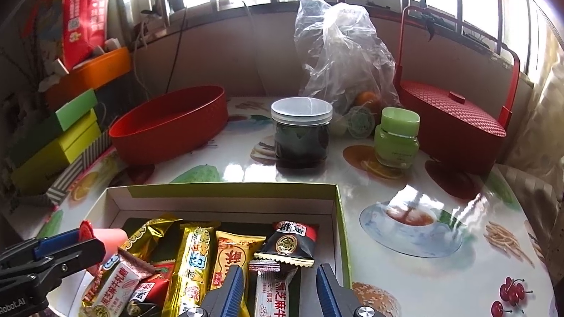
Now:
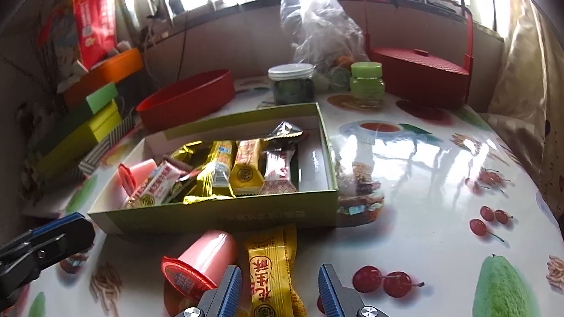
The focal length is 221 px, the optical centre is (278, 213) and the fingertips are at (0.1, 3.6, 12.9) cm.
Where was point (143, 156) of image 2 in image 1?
[104, 216]
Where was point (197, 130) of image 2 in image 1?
[170, 194]
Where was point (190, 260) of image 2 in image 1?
out of view
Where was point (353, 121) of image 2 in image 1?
[376, 202]
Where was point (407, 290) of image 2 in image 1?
out of view
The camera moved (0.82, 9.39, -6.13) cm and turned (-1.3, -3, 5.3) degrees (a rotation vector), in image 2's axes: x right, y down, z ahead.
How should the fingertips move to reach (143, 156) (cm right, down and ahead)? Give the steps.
Same point in image 1: (104, 216)
Lens distortion: too large to triangulate
Estimated depth ≈ 26.3 cm
Right of the camera ≈ -19.1 cm
Down from the camera ≈ -8.0 cm
Offset = (right, down, depth) - fingertips = (-19.1, -8.0, 26.3) - (0.1, 3.6, 12.9) = (-19.2, -11.6, 13.4) cm
Between the fingers? no
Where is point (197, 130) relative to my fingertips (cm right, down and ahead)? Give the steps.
Same point in image 1: (170, 194)
Lens distortion: too large to triangulate
Estimated depth ≈ 25.6 cm
Right of the camera ≈ -10.4 cm
Down from the camera ≈ -10.7 cm
Offset = (right, down, depth) - fingertips = (-10.4, -10.7, 25.6) - (0.1, 3.6, 12.9) = (-10.5, -14.3, 12.7) cm
Between the fingers? no
